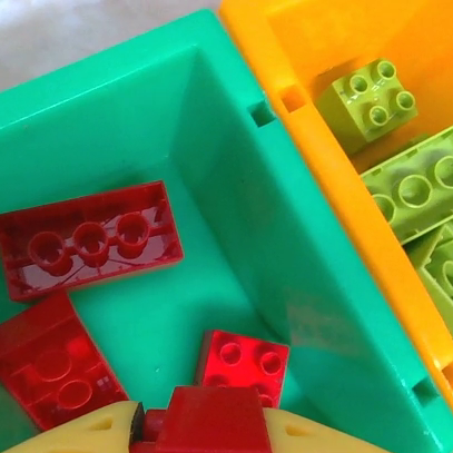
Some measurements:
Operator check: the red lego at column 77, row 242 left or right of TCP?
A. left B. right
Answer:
A
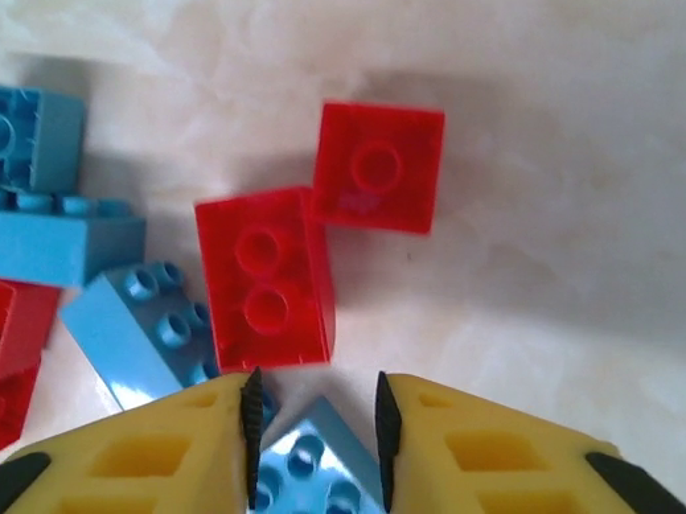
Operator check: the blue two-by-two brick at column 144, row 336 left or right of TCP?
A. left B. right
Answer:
A
